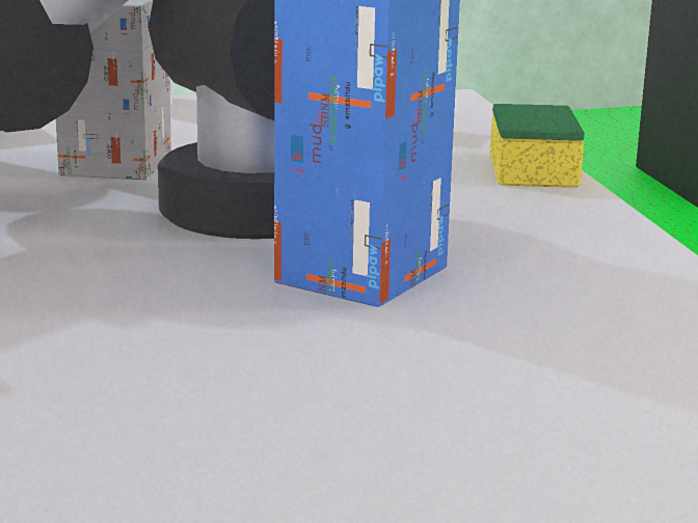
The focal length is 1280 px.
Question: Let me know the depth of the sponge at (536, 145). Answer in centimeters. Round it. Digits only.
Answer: 88

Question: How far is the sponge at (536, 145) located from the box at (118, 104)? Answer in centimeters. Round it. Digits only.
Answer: 29

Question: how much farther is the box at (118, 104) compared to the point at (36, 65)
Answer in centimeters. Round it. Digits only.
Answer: 12

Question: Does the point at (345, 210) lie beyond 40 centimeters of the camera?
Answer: Yes

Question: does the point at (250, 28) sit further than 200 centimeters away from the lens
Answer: No

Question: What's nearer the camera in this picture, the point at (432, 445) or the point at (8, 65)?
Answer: point at (432, 445)

